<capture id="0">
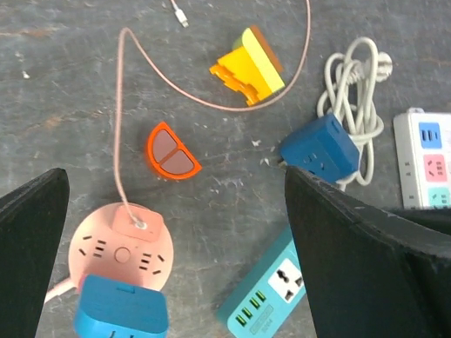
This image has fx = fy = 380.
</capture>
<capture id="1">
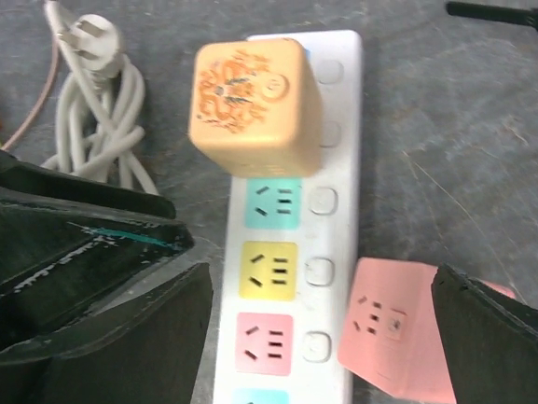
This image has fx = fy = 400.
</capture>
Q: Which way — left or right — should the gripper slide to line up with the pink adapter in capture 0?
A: left
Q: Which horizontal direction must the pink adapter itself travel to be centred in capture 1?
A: left
